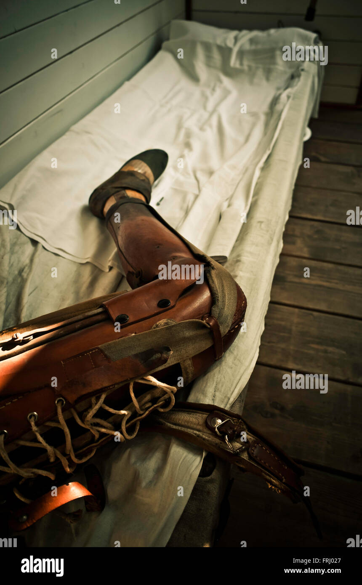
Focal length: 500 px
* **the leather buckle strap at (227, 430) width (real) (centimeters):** 3.2
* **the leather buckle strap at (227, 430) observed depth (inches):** 27.2
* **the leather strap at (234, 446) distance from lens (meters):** 0.686
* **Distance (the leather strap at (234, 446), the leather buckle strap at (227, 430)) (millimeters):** 23
